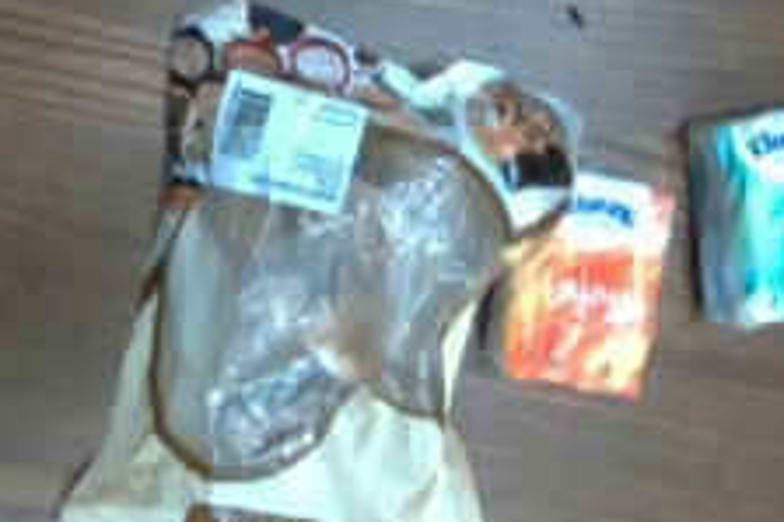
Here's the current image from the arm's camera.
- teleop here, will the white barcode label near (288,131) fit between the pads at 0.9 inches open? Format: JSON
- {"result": false}
